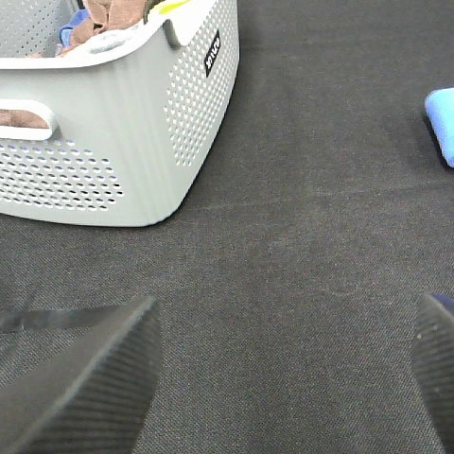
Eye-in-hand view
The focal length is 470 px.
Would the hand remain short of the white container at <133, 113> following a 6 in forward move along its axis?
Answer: yep
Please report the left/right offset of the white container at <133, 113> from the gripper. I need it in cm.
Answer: 11.0 cm to the left
